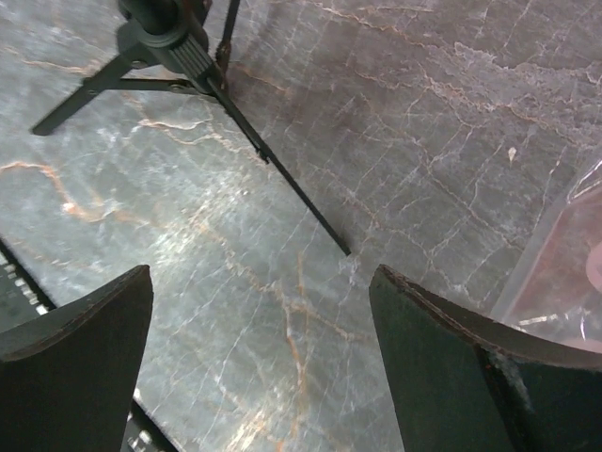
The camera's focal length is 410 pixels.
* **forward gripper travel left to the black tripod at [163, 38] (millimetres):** 64
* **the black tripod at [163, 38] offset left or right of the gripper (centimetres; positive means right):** -4
